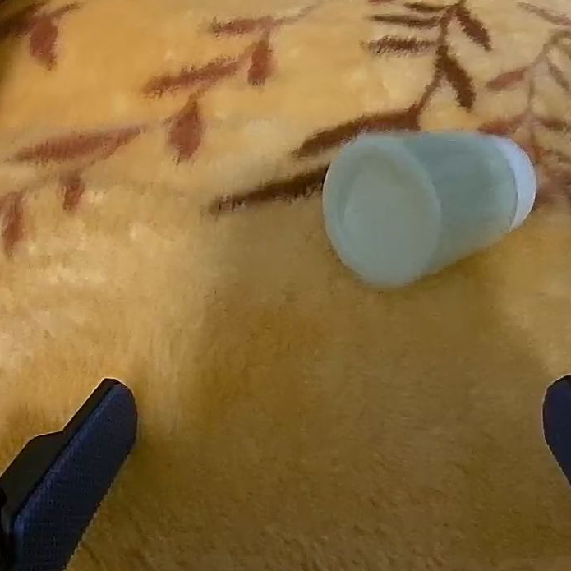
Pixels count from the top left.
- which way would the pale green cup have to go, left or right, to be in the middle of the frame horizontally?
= left
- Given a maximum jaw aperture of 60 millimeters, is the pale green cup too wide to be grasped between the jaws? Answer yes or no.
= No
